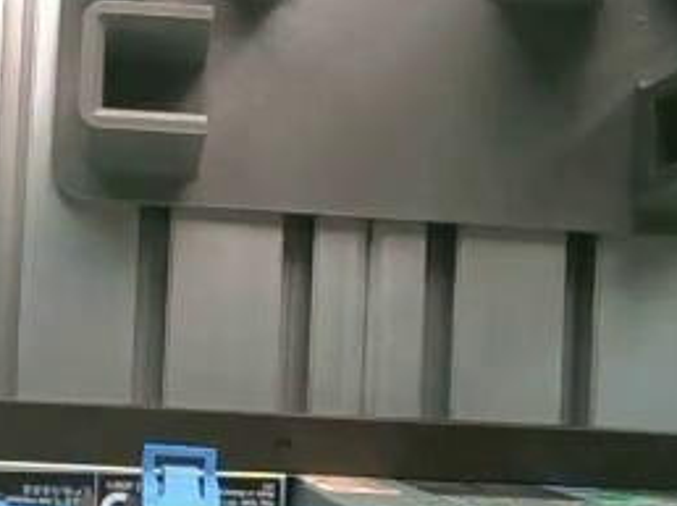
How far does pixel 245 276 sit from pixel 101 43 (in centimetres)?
7.4

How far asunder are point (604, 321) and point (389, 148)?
0.078 meters

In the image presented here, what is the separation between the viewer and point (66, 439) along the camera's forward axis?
257 millimetres

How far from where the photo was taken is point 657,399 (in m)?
0.300

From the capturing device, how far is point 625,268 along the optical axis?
0.305 metres

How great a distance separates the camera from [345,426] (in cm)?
26.9

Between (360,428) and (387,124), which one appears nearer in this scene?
(360,428)

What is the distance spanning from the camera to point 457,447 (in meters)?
0.272

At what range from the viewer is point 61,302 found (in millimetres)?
271

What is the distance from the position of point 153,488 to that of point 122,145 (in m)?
0.128

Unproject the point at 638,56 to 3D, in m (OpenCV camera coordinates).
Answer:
(0.081, -0.053, 0.308)

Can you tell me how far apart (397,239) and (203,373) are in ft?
0.214

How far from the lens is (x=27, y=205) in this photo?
0.273m

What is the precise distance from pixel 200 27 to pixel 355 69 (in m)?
0.055

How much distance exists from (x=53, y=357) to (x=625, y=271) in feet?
0.527

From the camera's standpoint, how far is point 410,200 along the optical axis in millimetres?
292

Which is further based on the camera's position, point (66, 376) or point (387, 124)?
point (387, 124)

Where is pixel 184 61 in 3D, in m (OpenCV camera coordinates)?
(-0.039, -0.048, 0.266)

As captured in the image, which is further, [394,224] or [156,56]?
[394,224]

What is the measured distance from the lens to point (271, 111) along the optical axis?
0.285 m

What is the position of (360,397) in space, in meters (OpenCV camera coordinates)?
(0.006, 0.040, 0.285)
